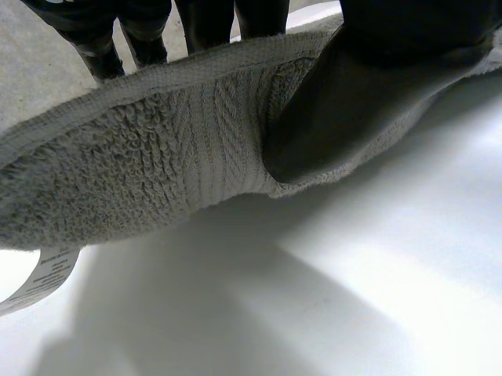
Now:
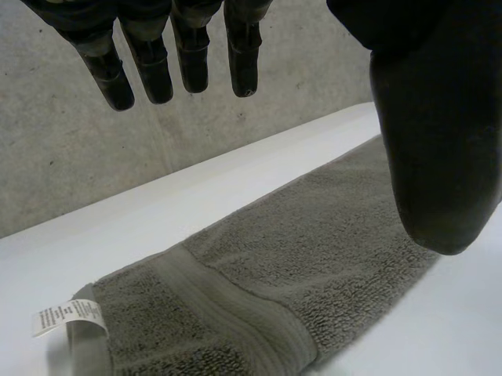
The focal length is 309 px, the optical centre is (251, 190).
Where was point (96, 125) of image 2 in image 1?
[10, 39]
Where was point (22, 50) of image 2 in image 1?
out of view
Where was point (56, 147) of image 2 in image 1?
out of view
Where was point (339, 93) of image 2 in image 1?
out of view
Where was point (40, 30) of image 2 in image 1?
out of view
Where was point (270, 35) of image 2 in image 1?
out of view
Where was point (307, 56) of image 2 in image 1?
out of view
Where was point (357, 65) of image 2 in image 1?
out of view
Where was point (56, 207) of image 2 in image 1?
out of view
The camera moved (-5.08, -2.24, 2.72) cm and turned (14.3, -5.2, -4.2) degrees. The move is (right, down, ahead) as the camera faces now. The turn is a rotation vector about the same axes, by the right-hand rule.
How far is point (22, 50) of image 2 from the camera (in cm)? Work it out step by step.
Match in image 1: out of view, so can't triangulate
Depth by eye ~ 52.4 cm
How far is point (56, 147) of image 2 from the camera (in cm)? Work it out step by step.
Match in image 1: out of view, so can't triangulate
Depth by eye ~ 57.5 cm
